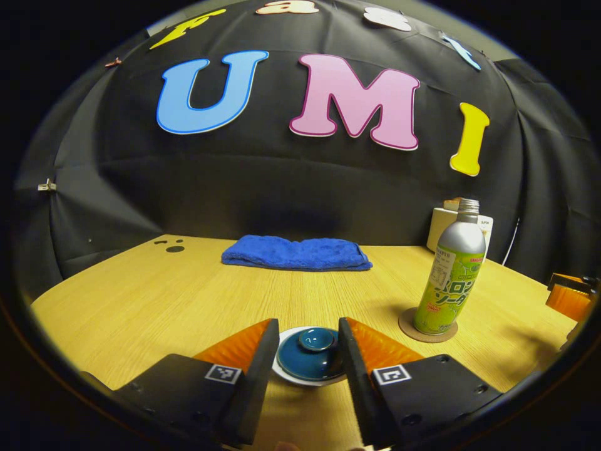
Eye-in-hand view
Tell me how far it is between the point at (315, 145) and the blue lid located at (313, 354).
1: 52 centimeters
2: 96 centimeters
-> 1: 52 centimeters
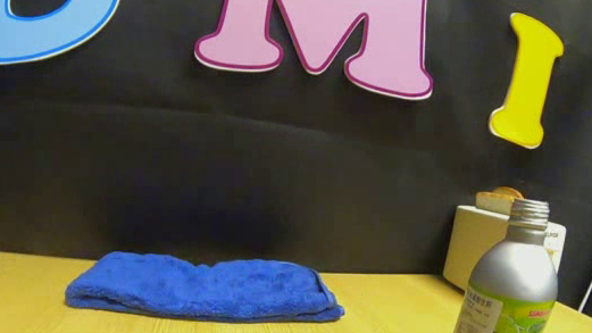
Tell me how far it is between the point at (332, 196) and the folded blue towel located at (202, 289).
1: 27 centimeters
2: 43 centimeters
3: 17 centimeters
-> 1: 27 centimeters
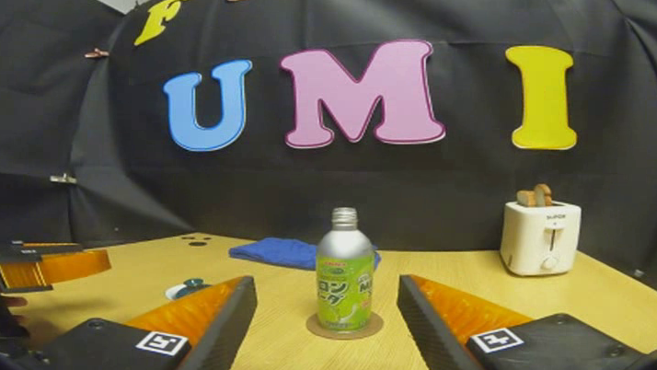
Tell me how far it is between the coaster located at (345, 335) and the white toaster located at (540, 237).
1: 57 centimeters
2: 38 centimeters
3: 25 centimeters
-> 2: 38 centimeters
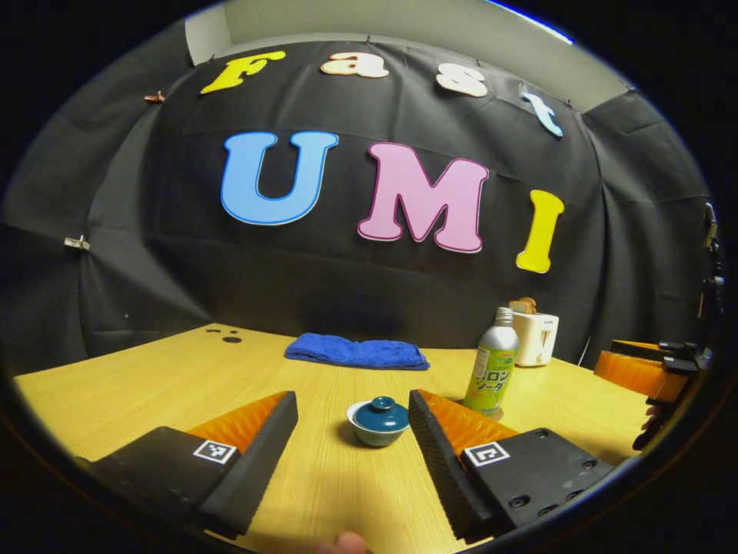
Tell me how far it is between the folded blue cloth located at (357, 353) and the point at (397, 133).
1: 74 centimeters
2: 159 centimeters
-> 1: 74 centimeters
